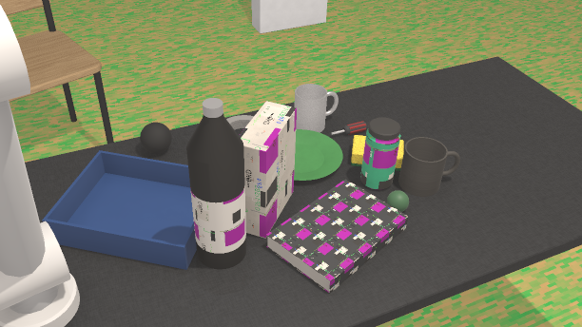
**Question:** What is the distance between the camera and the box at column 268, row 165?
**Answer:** About 98.4 cm.

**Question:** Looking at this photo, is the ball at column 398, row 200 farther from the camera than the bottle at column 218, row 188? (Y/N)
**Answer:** Y.

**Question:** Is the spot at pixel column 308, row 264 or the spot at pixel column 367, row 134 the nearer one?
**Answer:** The spot at pixel column 308, row 264.

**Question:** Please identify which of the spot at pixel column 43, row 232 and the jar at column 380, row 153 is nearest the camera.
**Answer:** The spot at pixel column 43, row 232.

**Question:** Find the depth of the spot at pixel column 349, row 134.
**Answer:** About 134.3 cm.

